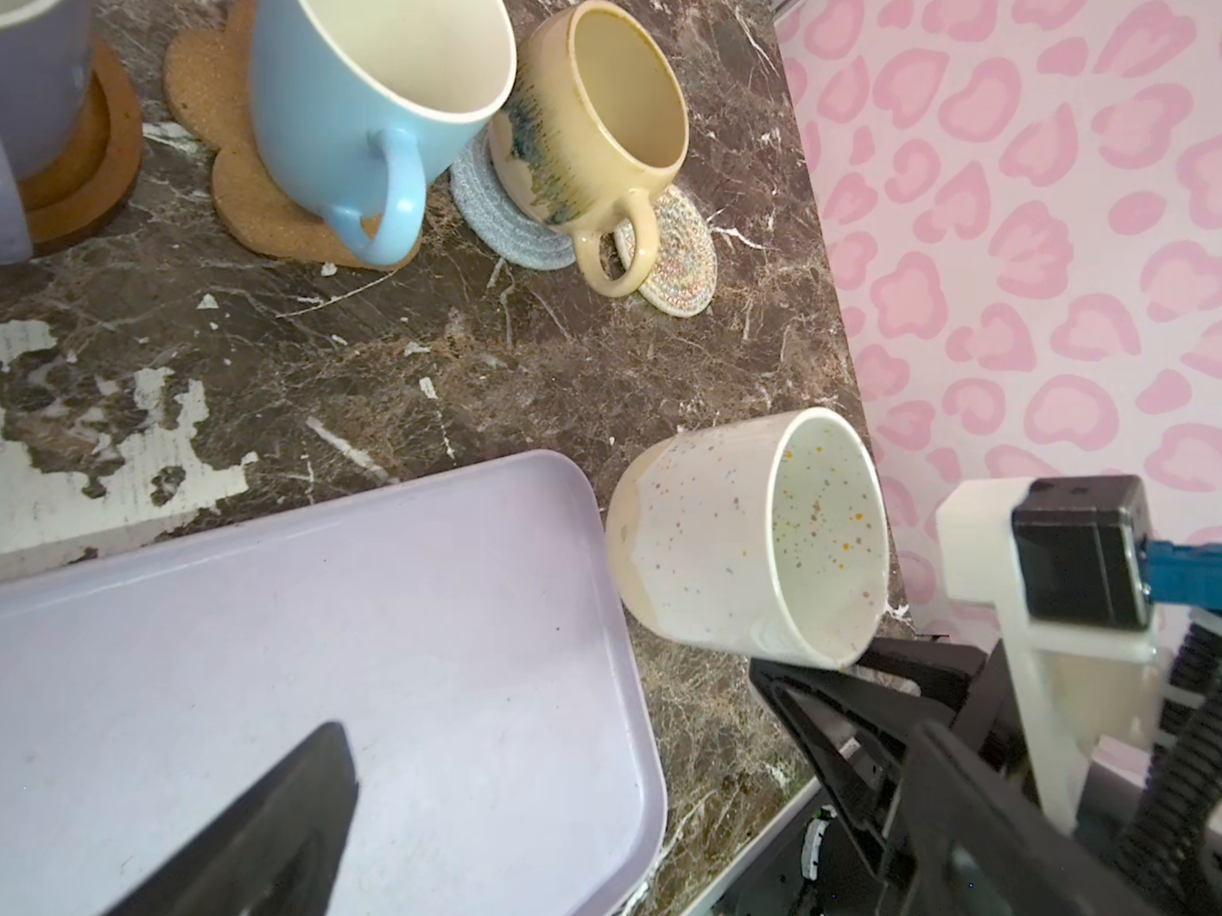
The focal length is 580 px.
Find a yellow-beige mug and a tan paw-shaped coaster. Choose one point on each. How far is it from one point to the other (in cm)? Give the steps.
Yellow-beige mug: pixel (590, 129), depth ≈ 27.6 cm
Tan paw-shaped coaster: pixel (274, 225), depth ≈ 25.5 cm
Difference across the image ≈ 14.6 cm
Depth difference = 27.6 - 25.5 = 2.1 cm
Distance = √(difference across the image² + depth difference²) = √(14.6² + 2.1²) = 14.8 cm
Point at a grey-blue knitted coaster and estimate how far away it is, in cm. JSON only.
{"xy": [527, 243], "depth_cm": 34.7}
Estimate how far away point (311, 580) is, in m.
0.241
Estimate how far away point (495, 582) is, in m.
0.296
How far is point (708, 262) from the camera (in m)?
0.465
